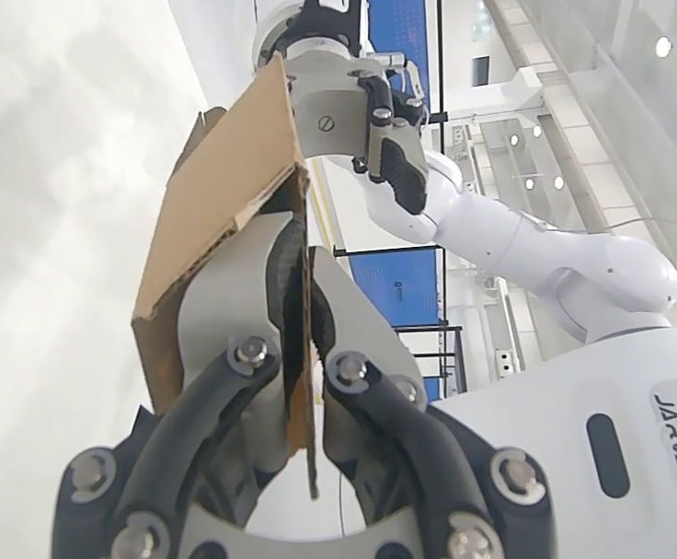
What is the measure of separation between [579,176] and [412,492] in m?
6.233

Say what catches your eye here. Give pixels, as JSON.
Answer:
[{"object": "carton", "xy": [215, 202]}]

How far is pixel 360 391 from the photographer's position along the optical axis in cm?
8.5

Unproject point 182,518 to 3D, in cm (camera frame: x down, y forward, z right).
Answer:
(3.5, 6.4, -2.3)

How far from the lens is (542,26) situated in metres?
5.969

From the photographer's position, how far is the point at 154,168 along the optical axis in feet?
1.657

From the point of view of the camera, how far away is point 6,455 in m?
0.295

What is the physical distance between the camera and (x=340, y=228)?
4.452 meters

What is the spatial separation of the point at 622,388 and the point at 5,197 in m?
0.537

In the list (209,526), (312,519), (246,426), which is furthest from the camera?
(312,519)

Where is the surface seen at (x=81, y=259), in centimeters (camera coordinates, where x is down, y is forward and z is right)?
(-1.8, 38.1, -23.3)

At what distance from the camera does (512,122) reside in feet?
20.631

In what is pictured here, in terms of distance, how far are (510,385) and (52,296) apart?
0.460m

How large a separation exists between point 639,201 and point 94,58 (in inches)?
232.51

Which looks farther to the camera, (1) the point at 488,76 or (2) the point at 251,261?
(1) the point at 488,76

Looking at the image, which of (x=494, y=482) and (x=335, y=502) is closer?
(x=494, y=482)

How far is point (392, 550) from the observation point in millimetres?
64

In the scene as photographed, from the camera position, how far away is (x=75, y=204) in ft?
1.226
